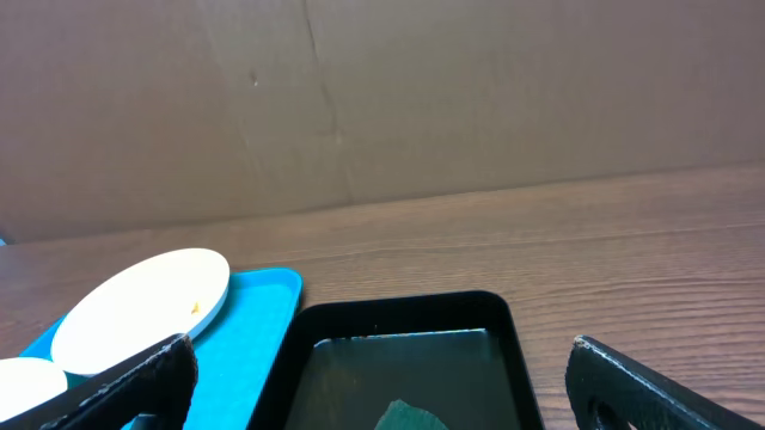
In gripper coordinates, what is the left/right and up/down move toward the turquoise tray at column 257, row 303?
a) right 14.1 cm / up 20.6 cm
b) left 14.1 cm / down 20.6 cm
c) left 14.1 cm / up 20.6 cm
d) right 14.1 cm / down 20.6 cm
b

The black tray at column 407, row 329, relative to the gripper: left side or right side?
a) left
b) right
b

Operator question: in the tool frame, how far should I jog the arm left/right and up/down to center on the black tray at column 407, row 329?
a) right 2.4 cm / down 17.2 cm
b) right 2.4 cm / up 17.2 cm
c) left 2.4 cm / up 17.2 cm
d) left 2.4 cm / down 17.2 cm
a

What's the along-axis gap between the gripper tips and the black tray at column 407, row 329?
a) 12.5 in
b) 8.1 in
b

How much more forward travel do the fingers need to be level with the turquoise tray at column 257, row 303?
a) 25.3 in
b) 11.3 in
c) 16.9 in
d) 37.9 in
b

